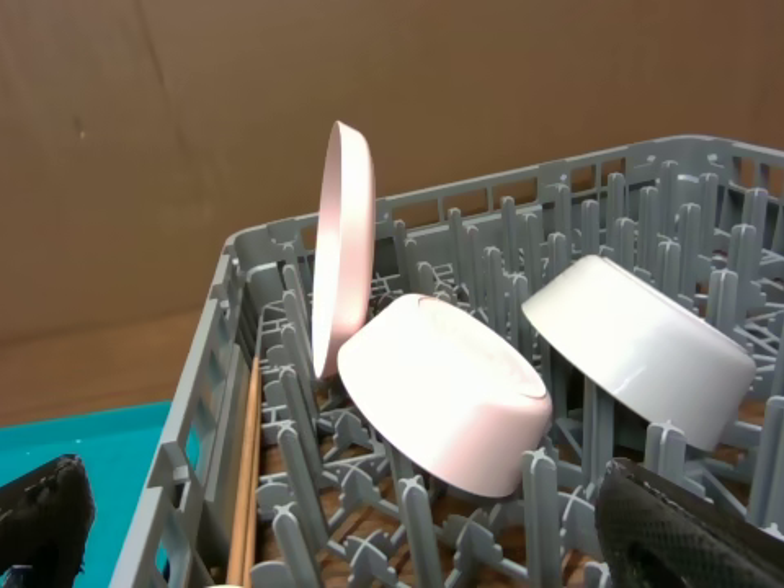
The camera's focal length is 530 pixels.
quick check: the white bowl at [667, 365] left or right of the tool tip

right

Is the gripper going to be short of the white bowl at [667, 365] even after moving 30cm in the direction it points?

No

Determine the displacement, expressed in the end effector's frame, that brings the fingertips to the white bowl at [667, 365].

14.5cm to the right; 5.7cm down; 13.0cm forward

